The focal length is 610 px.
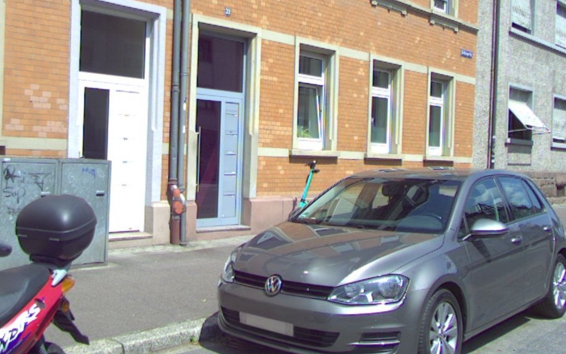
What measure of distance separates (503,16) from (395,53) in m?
5.40

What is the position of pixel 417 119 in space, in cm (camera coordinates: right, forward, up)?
(294, 1462, 126)

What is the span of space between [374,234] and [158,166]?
4.87m

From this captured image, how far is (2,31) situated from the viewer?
6983mm

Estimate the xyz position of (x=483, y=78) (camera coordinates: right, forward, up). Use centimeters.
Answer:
(504, 1701, 246)

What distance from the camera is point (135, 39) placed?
9.30 metres

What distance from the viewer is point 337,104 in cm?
1220

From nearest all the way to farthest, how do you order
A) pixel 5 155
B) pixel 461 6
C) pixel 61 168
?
pixel 5 155 → pixel 61 168 → pixel 461 6

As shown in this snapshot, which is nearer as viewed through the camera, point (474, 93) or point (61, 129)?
point (61, 129)

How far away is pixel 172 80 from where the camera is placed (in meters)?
9.03

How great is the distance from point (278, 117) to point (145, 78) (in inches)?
113

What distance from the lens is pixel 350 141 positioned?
498 inches

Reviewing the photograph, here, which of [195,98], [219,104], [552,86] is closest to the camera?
[195,98]

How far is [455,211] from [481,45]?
12.7 m

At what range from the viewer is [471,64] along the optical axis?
16.5 meters

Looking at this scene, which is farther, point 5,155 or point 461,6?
point 461,6

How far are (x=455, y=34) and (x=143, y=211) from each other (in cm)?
990

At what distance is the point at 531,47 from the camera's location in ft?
63.8

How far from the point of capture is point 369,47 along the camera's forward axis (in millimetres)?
13047

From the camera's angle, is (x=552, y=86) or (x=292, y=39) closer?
(x=292, y=39)

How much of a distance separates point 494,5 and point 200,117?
965cm

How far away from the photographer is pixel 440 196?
21.7 ft

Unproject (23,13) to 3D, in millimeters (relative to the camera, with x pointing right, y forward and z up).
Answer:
(-3259, 7220, 1998)
